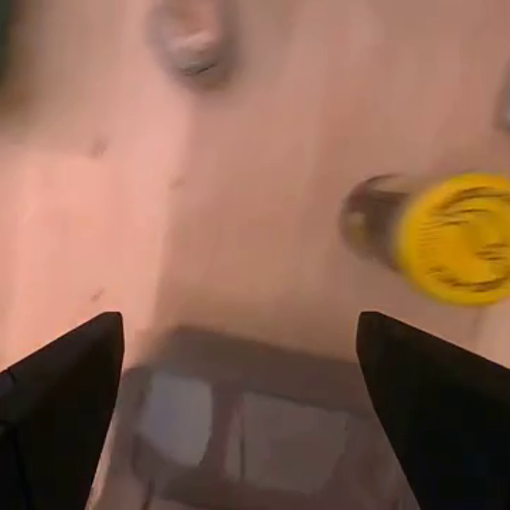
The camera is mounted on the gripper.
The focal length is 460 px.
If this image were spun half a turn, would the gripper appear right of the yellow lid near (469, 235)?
yes

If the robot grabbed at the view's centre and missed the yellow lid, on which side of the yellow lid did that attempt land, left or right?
left

